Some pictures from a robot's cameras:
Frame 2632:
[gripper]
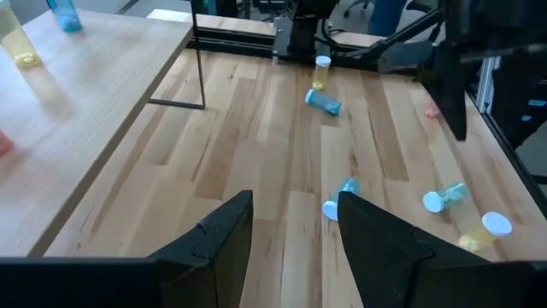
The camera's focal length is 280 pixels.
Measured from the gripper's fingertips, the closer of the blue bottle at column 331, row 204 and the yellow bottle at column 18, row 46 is the blue bottle.
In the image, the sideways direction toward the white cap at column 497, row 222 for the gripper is right.
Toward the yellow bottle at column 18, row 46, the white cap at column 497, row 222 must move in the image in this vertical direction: up.
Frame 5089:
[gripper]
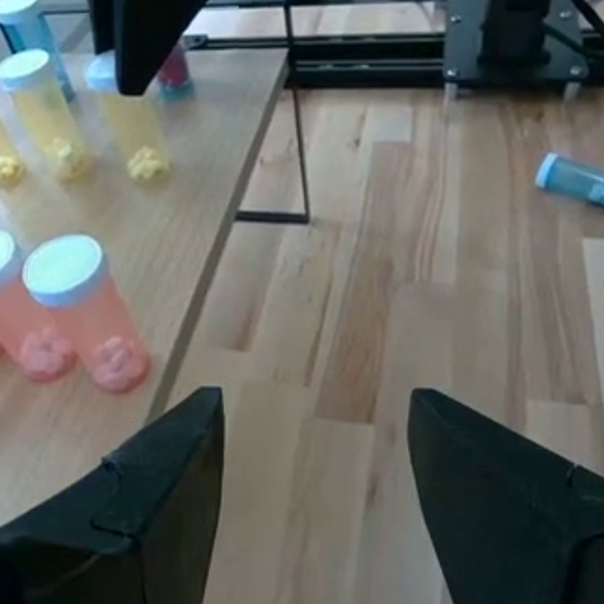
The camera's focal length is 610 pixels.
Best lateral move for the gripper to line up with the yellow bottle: left.
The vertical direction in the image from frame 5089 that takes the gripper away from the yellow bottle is down.
